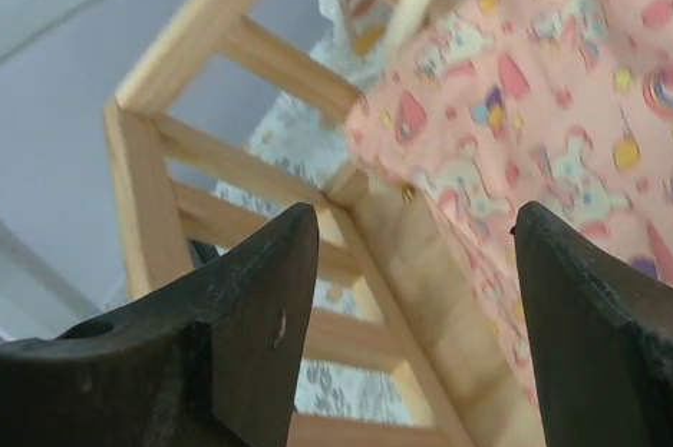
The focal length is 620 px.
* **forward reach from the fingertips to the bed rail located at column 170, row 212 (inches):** 3.5
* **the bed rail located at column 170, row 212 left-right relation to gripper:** left
